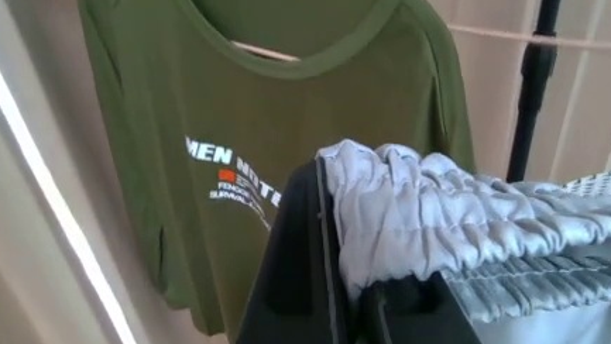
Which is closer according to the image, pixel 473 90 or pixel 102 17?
pixel 102 17

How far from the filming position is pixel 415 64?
0.257 meters

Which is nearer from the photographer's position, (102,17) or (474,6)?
(102,17)

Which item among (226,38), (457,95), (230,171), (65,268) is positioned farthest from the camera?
(65,268)

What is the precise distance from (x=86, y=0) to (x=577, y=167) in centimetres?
101.4

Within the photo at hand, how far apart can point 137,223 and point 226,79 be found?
0.344 meters

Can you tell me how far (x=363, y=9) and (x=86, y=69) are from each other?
386 millimetres

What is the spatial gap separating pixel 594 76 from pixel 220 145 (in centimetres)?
80.8

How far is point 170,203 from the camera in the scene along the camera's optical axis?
574 millimetres

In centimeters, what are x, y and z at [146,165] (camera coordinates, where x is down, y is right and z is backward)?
(-0.7, -19.5, -56.2)

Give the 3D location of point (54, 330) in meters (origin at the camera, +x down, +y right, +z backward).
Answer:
(0.247, -0.391, -0.695)

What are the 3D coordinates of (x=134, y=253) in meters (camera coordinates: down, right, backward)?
(0.118, -0.248, -0.659)

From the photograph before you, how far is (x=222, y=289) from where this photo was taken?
1.829 ft

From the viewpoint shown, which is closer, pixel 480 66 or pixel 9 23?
pixel 9 23

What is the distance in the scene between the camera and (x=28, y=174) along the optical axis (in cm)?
52.8

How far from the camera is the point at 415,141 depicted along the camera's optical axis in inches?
10.84

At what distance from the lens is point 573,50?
844mm

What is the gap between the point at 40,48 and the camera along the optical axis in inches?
18.56

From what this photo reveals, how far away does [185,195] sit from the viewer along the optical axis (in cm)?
53.3

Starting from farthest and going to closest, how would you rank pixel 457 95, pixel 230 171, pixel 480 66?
pixel 480 66
pixel 230 171
pixel 457 95

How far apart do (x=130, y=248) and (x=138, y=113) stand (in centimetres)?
23.0

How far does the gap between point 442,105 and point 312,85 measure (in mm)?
93

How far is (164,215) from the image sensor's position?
60.3cm
